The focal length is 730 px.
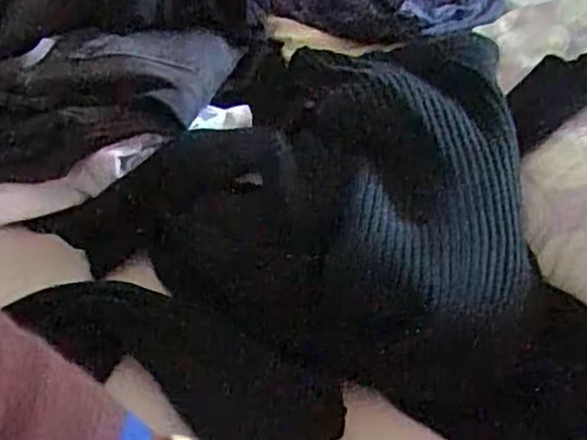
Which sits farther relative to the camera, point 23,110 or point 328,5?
point 328,5

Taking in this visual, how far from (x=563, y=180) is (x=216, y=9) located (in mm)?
345

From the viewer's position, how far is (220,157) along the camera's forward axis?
580mm

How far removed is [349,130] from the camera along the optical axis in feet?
1.689

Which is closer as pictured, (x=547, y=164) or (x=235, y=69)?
(x=547, y=164)

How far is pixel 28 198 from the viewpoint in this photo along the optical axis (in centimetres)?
59.2

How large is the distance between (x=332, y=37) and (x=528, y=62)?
0.695ft

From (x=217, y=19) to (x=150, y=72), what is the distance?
117 millimetres

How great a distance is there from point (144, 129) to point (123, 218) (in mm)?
72

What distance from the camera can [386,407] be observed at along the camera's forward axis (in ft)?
1.504

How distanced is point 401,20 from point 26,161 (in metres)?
0.345

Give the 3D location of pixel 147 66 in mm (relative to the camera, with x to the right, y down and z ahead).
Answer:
(-113, -119, 565)

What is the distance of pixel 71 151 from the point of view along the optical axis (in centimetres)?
58.1

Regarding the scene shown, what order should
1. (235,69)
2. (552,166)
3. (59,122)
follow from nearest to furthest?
(552,166) → (59,122) → (235,69)

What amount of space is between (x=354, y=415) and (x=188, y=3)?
1.242ft

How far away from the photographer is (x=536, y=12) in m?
0.587

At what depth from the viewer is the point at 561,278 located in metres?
0.445

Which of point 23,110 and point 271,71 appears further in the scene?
point 271,71

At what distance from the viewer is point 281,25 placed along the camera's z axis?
68.5 centimetres

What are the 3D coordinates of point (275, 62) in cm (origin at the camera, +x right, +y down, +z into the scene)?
(-1.7, -14.4, 66.4)

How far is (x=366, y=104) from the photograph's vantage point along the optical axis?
50.7 centimetres

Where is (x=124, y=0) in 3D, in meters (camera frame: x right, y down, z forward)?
(-0.144, -0.188, 0.623)

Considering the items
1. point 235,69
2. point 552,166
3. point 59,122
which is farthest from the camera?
point 235,69
